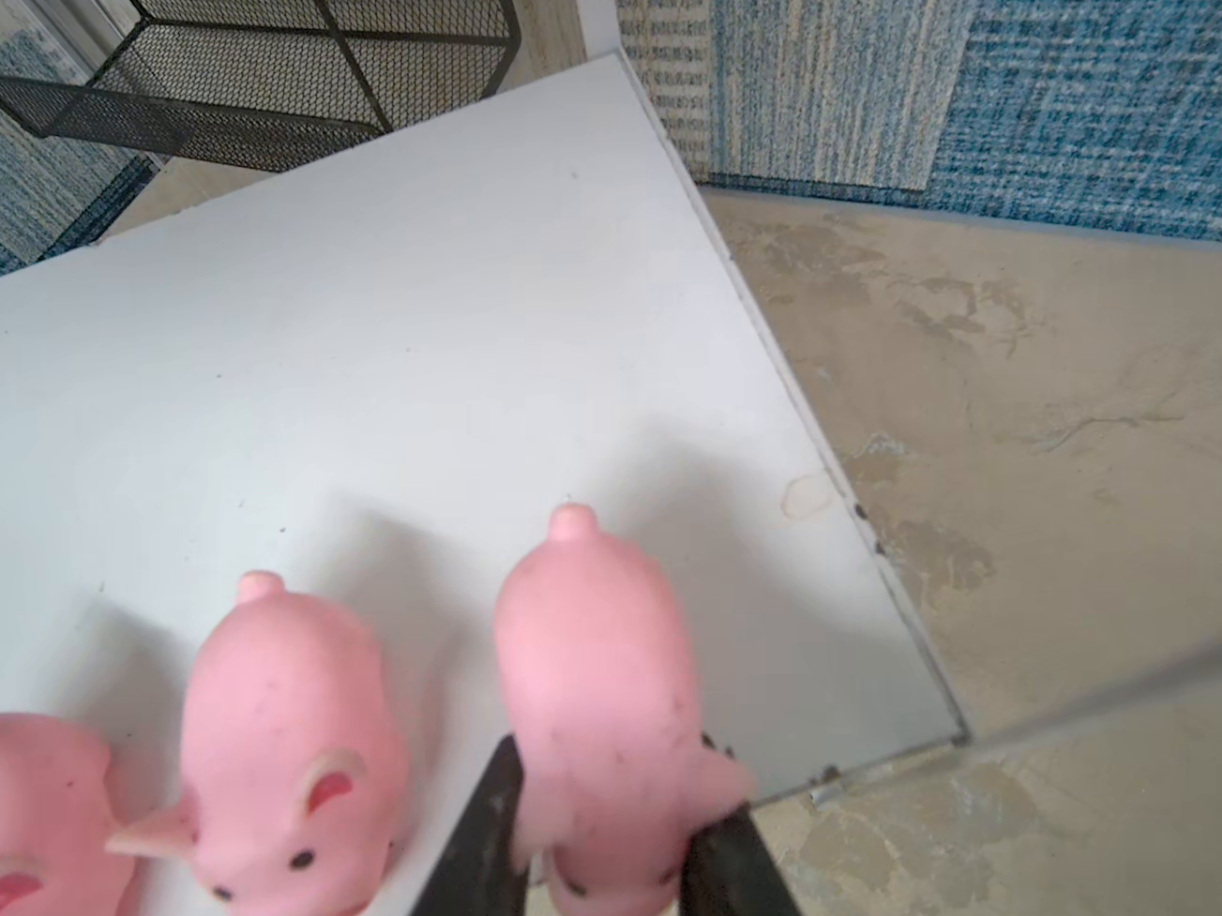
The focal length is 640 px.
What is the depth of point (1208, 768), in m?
0.218
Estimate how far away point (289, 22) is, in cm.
42.7
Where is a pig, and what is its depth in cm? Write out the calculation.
Location: (281, 822)
Edges: (183, 721), (402, 824)
Apparent size = √((402 − 183)² + (824 − 721)²) = 242 px
Actual size ≈ 3.5 cm
Depth = focal length × actual size / apparent size = 640 × 3.5 / 242 = 9.3 cm
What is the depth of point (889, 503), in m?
0.282
